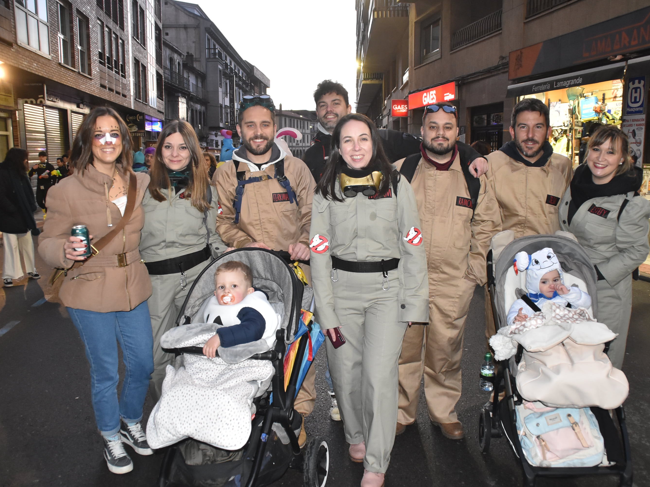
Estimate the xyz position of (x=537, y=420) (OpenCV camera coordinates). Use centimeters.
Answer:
(122, 101, 264)

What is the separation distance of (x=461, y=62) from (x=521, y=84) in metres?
5.29

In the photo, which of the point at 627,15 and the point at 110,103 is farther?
the point at 110,103

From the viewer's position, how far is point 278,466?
247cm

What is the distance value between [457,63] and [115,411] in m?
17.0

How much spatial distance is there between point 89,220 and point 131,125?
25008 millimetres

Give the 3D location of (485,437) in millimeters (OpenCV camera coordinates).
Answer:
(1088, 1316, 3131)

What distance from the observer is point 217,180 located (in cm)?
374

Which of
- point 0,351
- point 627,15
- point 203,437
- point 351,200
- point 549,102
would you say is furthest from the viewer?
point 549,102

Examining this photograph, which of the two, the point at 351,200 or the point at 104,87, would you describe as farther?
the point at 104,87

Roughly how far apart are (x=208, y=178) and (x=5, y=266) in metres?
6.34

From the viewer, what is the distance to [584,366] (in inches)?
96.3

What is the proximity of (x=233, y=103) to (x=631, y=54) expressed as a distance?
67.8m

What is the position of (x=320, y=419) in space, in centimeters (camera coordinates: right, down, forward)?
(-4, 144, 380)

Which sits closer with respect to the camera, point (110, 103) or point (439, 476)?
point (439, 476)

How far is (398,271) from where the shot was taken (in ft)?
10.0

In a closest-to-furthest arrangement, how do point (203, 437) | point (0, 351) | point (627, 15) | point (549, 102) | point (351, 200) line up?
1. point (203, 437)
2. point (351, 200)
3. point (0, 351)
4. point (627, 15)
5. point (549, 102)

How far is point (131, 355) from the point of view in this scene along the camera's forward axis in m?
3.22

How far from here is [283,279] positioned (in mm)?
3011

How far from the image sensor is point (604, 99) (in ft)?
33.1

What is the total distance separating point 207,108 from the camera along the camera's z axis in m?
61.0

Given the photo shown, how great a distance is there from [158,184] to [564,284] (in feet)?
9.54

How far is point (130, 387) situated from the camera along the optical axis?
3313 millimetres
